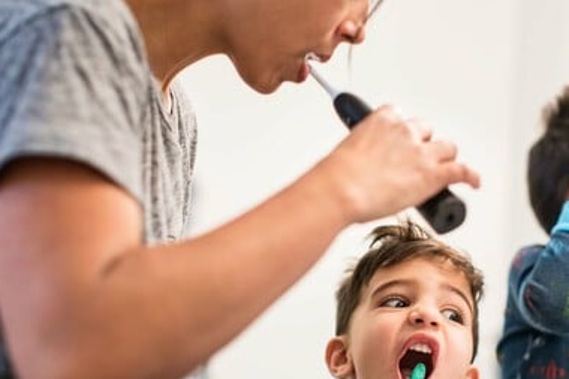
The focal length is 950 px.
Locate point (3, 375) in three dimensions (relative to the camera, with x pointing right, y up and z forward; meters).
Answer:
(-0.15, -0.10, 0.52)

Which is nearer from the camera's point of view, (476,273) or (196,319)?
(196,319)

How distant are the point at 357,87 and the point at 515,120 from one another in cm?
35

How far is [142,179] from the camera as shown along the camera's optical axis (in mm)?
639

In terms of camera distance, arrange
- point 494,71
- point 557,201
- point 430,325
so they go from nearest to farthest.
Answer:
point 430,325, point 557,201, point 494,71

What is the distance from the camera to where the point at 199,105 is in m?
1.50

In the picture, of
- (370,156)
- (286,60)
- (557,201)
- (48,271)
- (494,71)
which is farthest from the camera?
(494,71)

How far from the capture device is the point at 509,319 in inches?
53.6

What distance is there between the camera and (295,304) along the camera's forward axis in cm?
152

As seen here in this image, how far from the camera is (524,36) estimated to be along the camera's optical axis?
1.84 m

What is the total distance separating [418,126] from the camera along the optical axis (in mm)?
608

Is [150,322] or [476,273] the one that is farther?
[476,273]

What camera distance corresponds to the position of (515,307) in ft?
4.40

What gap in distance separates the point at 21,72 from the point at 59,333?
137 millimetres

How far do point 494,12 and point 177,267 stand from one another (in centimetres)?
148

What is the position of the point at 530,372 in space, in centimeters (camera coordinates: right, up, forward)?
(34, -25, 128)

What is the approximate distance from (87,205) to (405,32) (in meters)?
1.32

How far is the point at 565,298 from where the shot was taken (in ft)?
3.92

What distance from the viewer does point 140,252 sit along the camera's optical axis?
47 centimetres

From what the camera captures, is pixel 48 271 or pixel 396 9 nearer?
pixel 48 271

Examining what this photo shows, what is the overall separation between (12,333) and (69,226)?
0.06 metres

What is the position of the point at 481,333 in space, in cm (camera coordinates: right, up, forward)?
(36, -26, 171)

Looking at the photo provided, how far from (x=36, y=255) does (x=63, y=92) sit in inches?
3.4
